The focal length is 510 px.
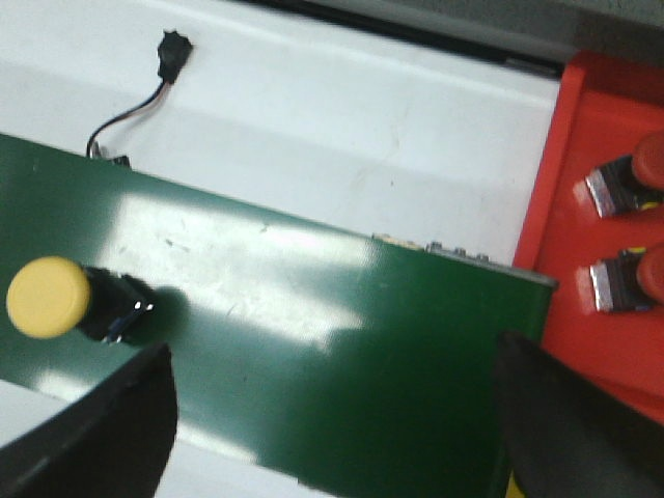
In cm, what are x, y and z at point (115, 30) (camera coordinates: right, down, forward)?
(-17.9, -16.9, 41.8)

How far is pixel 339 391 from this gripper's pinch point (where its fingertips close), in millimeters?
185

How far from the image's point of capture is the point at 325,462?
0.939 ft

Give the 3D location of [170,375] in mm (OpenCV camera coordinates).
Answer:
(-35, 29, 109)

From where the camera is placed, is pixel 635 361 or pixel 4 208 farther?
pixel 635 361

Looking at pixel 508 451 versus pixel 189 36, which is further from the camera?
pixel 189 36

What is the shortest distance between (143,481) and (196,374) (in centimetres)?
21.2

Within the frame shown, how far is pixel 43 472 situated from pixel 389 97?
369 millimetres

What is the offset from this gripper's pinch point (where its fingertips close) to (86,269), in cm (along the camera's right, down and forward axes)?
(-12.2, -1.7, 13.3)

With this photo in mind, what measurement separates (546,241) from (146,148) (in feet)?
1.010

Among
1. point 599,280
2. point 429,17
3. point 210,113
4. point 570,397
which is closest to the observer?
point 570,397

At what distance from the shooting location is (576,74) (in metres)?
0.364

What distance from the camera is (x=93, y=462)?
0.255 feet

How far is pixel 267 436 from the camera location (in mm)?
291

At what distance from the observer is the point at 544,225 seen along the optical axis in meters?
0.339

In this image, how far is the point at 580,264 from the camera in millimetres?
362

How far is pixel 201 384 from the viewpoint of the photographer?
0.298 metres

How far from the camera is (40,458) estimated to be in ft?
0.232

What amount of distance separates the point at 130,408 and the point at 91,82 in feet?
1.276

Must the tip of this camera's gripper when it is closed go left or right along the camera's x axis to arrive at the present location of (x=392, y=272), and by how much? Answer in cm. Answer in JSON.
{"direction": "right", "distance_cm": 3.4}

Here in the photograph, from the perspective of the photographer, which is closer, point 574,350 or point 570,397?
point 570,397

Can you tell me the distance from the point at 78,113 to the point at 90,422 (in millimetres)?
386

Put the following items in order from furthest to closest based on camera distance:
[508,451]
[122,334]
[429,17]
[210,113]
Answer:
[210,113]
[429,17]
[122,334]
[508,451]

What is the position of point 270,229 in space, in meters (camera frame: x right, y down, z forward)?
(-0.040, -0.005, 0.313)

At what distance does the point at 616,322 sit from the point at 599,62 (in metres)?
0.179

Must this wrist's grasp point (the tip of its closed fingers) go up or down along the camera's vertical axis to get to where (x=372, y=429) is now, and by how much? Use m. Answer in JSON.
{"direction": "down", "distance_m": 0.076}

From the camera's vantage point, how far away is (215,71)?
40.8 centimetres
